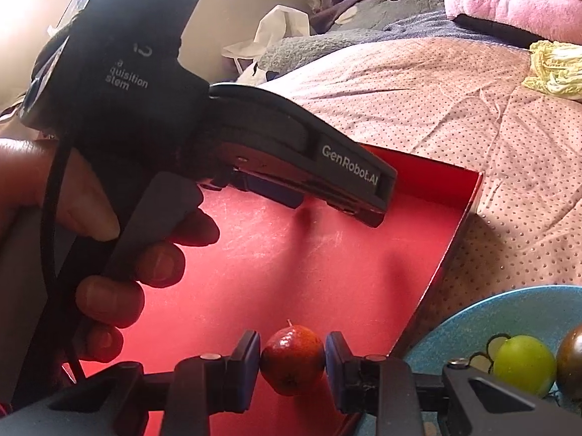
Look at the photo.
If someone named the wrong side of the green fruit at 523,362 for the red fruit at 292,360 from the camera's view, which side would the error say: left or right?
right

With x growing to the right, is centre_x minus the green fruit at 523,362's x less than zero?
yes

